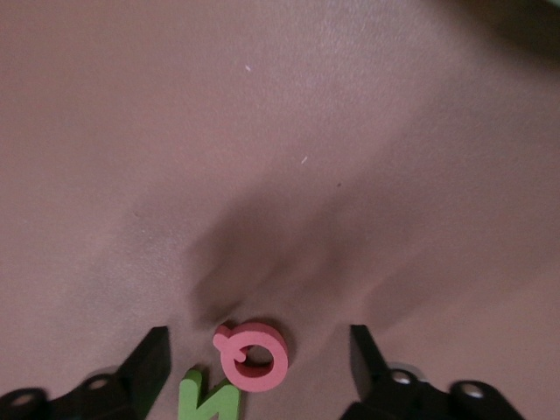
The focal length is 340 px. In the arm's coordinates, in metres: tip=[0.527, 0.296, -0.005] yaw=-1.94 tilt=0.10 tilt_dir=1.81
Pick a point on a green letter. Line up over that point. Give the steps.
Green letter: at (222, 402)
Spot straight below the gripper: (259, 334)
Error right in the image ≈ -0.019 m
Error up in the image ≈ -0.034 m
Image right, in the arm's axes = (cos(yaw), sin(yaw)) = (cos(-1.94), sin(-1.94)) = (-0.361, -0.933)
Image up, in the arm's axes = (-sin(yaw), cos(yaw)) = (0.933, -0.361)
Move = error right × image right + error up × image up = -0.019 × (-0.361, -0.933) + (-0.034) × (0.933, -0.361) = (-0.025, 0.030) m
Goal = tip + move = (0.527, 0.296) + (-0.025, 0.030) = (0.502, 0.326) m
Distance to move = √((-0.025)² + 0.030²) = 0.039 m
Lined up to begin with (within 0.02 m)? 0.039 ≥ 0.02, so no
